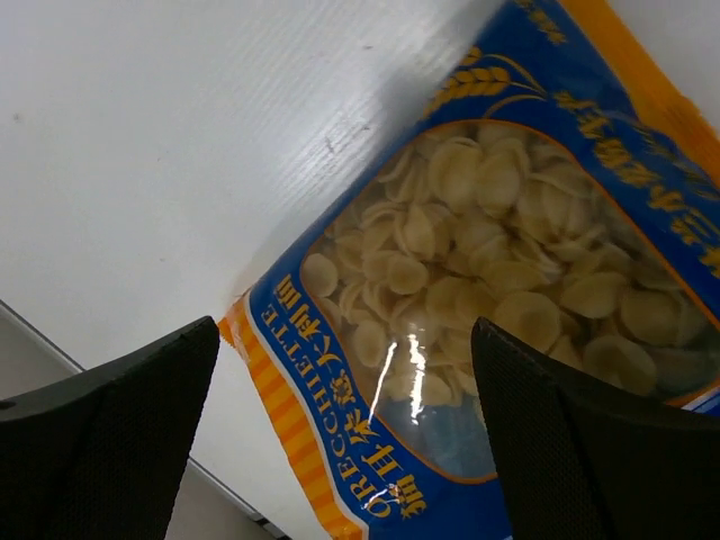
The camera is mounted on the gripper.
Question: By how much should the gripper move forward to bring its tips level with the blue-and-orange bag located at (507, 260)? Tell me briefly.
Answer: 0.020 metres forward.

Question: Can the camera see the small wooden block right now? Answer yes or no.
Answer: No.

